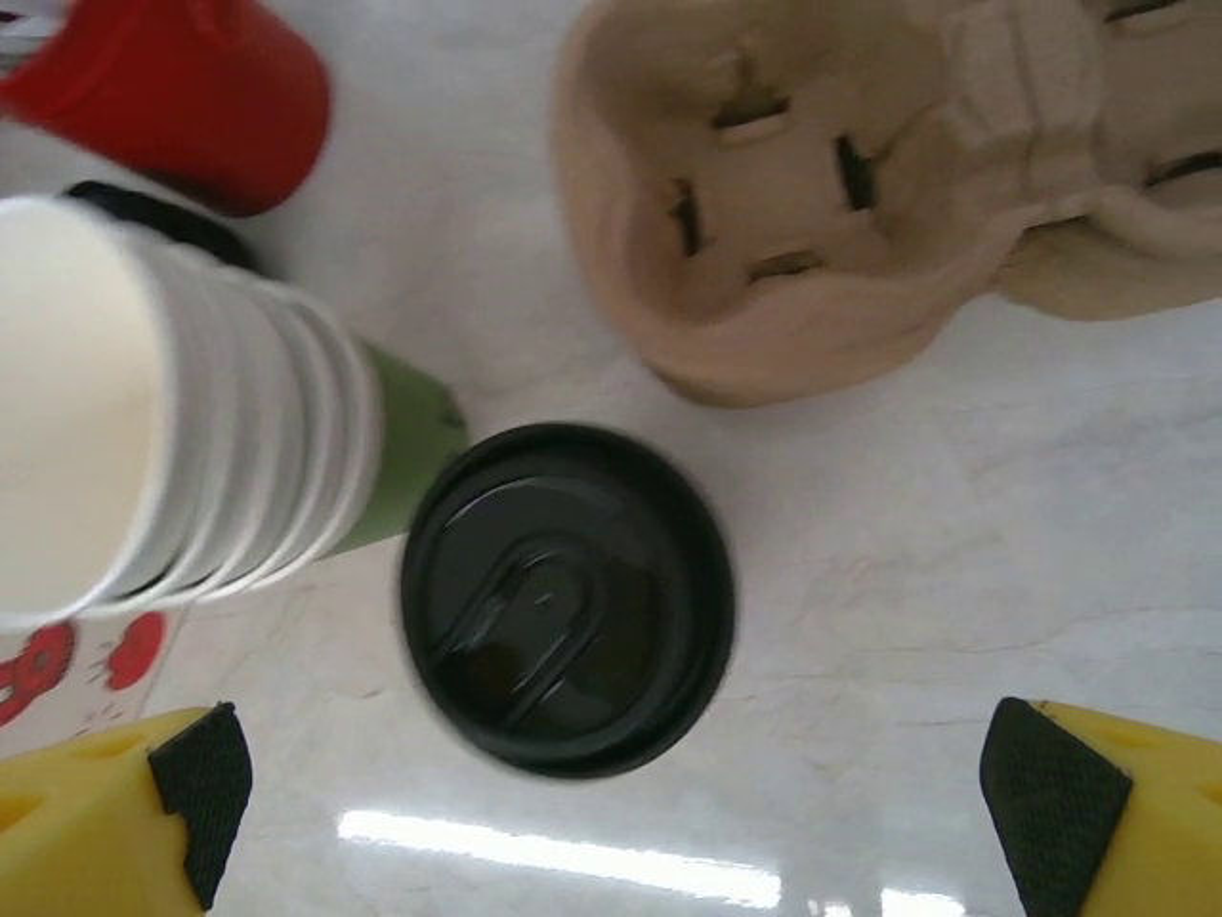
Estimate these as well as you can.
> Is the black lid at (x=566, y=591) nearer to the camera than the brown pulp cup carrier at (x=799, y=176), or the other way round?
The black lid, by the look of it.
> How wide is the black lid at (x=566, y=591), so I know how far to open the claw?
Probably around 8.1 centimeters.
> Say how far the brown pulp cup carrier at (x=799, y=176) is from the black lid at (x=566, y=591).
Close to 13.4 centimeters.
